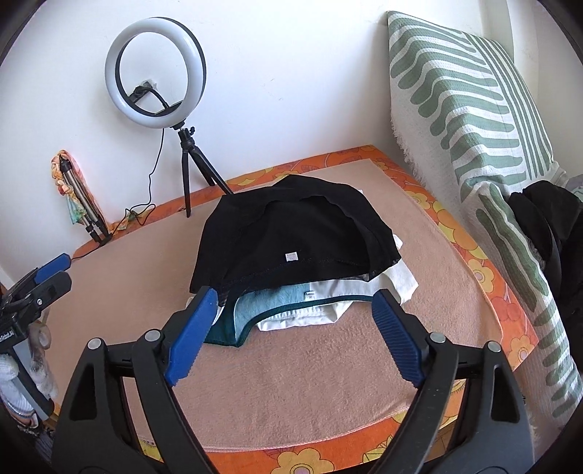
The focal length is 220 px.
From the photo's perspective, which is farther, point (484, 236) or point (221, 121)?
point (221, 121)

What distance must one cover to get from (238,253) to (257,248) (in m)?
0.024

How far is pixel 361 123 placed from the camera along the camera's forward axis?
0.582m

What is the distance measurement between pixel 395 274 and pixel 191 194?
22.10 inches

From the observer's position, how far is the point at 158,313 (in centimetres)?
32.2

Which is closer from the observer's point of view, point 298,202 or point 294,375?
point 294,375

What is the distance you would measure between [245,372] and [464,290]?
0.317m

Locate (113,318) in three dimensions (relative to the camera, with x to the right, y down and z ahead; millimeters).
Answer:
(-368, 177, 326)

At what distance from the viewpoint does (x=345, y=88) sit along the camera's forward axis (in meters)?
0.507

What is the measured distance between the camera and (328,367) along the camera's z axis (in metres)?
0.224

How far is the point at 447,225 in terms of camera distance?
0.334 metres

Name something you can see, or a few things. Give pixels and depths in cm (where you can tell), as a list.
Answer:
- green-and-white striped cushion (474, 128)
- peach towel (328, 383): 21.0 cm
- black tripod (186, 172): 48.2 cm
- orange flowered cloth (474, 262): 26.9 cm
- black garment (292, 237): 26.3 cm

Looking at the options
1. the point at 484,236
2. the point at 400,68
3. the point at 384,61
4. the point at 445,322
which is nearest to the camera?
the point at 445,322

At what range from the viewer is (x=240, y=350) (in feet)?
0.844

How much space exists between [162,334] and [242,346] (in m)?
0.223

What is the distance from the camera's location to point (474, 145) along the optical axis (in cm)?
30.5

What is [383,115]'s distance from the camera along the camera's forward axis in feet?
1.847

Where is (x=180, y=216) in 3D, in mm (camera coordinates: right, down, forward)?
(-284, -42, 517)
